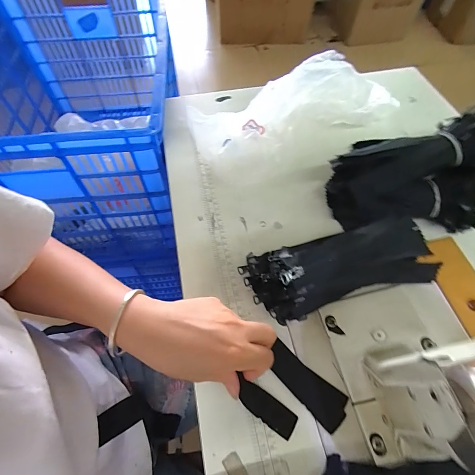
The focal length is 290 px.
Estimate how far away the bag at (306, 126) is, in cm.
49.4
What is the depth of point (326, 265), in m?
0.293
